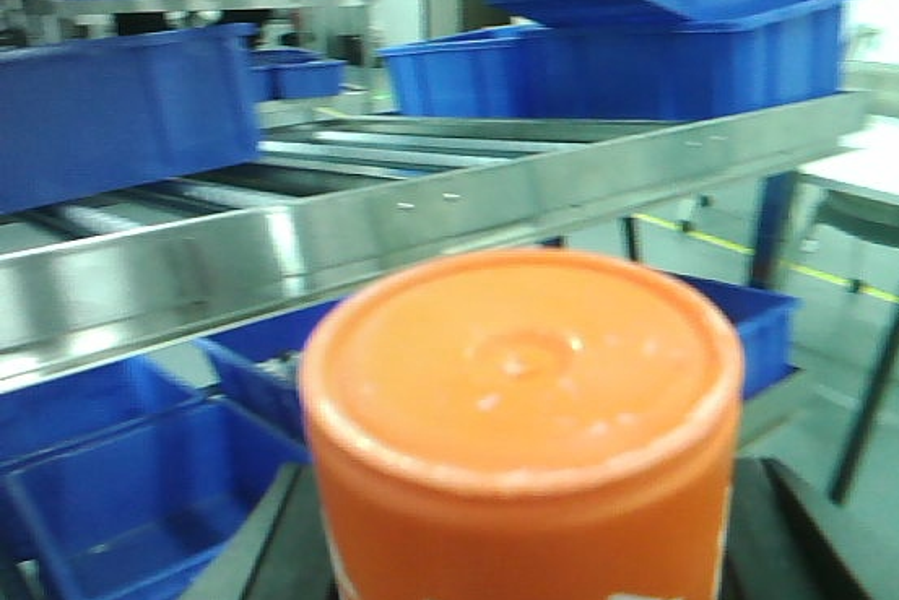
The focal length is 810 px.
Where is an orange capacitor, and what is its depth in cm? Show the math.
Position in the image: (521, 421)
Edges: (317, 479), (732, 479)
Span in the image = 732 - 317 = 415 px
True span ~ 4.1 cm
Depth = focal length * true span / span in the image = 810 * 4.1 / 415 = 8.0 cm
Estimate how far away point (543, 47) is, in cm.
135.1
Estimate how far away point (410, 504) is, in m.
0.071
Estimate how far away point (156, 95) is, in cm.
103.6
